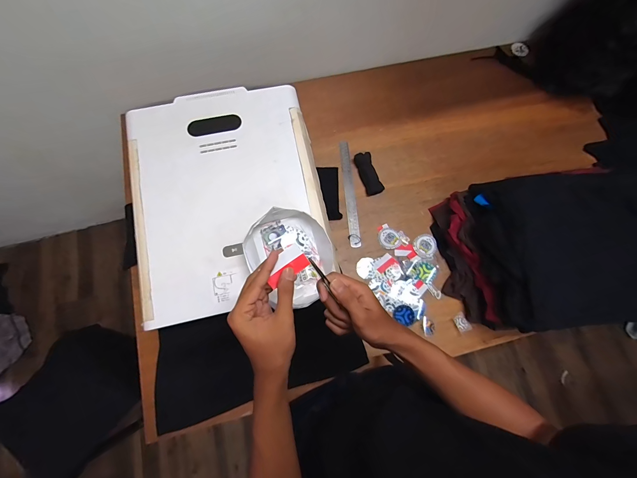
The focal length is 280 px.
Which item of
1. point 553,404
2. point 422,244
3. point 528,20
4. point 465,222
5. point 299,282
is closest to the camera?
point 299,282

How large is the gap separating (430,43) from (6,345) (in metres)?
2.352

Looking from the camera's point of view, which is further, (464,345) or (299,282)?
(464,345)

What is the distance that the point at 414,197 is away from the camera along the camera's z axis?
0.819 meters

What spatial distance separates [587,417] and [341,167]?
1829mm

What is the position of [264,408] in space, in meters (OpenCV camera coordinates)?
(-0.063, 0.198, 0.330)

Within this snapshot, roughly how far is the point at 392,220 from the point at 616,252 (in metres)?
0.527

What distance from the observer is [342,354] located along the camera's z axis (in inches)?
27.70

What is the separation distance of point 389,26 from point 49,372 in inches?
62.46

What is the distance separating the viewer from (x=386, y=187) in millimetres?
818

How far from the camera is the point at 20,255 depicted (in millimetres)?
1546

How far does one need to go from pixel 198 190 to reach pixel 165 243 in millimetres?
133

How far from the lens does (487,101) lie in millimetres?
907

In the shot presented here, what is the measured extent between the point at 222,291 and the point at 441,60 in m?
0.977

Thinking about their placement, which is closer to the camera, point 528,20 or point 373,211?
point 373,211

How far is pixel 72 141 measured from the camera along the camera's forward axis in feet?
5.402

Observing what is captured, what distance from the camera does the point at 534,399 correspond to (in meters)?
1.446

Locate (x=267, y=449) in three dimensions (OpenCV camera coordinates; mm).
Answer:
(-59, 243, 325)

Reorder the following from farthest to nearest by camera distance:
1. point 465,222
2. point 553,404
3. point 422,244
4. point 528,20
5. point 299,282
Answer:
point 553,404, point 528,20, point 422,244, point 465,222, point 299,282

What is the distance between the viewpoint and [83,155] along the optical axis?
1.694 m

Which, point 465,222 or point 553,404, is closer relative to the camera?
point 465,222

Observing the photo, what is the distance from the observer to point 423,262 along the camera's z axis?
2.521 ft

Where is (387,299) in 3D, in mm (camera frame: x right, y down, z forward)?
(181, 159, 741)
